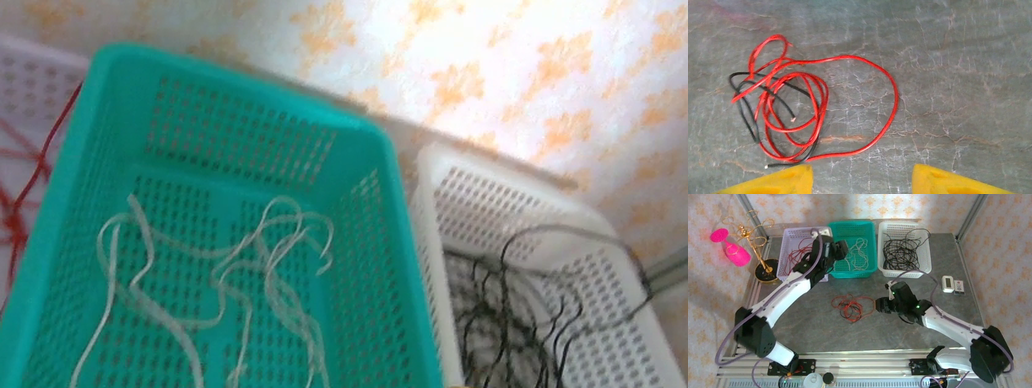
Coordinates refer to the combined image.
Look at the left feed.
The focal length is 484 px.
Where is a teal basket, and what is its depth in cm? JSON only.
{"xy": [384, 308], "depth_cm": 37.6}
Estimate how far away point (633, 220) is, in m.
0.64
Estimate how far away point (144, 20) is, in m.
0.40
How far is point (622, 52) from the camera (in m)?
0.43
